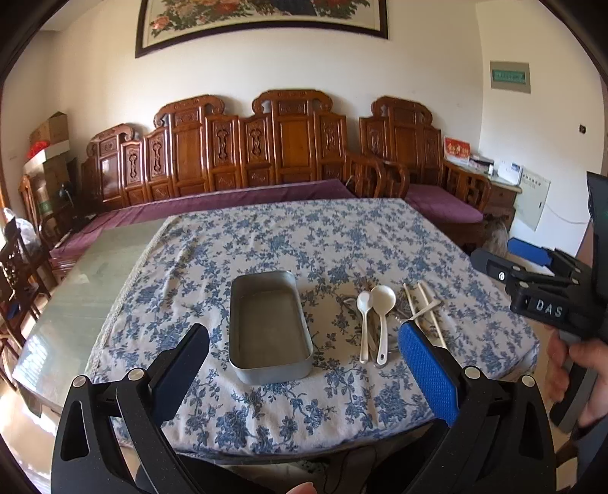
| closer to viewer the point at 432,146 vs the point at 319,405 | the point at 319,405 |
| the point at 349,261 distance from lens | 57.5 cm |
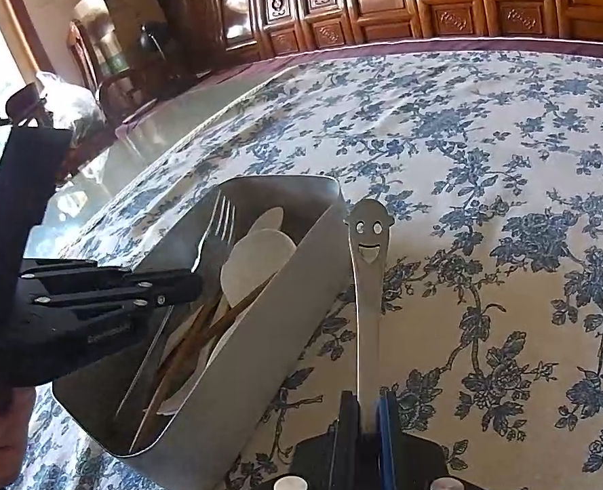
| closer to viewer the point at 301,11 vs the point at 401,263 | the point at 401,263 |
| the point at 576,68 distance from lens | 44.6 cm |
